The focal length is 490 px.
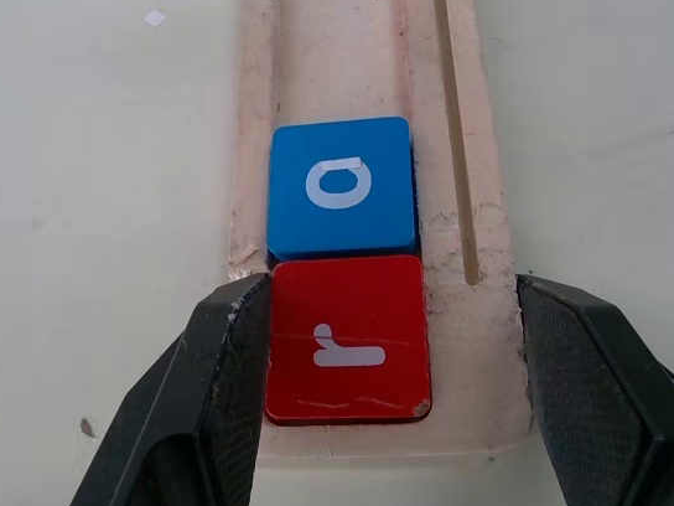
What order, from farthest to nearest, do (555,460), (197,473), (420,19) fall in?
1. (420,19)
2. (555,460)
3. (197,473)

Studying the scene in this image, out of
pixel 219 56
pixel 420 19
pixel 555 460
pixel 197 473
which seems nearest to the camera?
pixel 197 473

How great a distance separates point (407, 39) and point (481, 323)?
73 millimetres

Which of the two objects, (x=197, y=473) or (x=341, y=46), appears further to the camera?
(x=341, y=46)

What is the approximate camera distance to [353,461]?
0.097 metres

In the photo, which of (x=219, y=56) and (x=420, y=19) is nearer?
(x=420, y=19)

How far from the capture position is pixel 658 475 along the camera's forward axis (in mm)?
59

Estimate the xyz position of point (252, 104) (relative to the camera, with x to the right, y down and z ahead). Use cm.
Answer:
(-2.1, -3.7, 12.3)

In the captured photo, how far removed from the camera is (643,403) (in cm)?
6.1

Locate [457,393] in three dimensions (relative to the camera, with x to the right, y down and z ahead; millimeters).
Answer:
(24, 28, 95)

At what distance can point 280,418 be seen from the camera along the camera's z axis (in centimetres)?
9.5

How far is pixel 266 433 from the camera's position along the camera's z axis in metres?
0.095

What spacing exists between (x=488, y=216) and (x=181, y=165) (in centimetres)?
8.2

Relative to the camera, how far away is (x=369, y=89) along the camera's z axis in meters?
0.124

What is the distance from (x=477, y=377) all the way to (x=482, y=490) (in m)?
0.021

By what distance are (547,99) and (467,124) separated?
0.031m

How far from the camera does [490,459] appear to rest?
0.093 m

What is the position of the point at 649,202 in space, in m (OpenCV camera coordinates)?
(0.072, -0.012, 0.111)

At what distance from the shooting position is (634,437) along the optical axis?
2.39 inches

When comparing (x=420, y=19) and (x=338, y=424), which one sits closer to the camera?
(x=338, y=424)

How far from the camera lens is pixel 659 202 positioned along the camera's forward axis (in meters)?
0.111

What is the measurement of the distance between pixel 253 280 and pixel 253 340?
0.58 inches

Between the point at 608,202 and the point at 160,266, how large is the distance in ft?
0.358
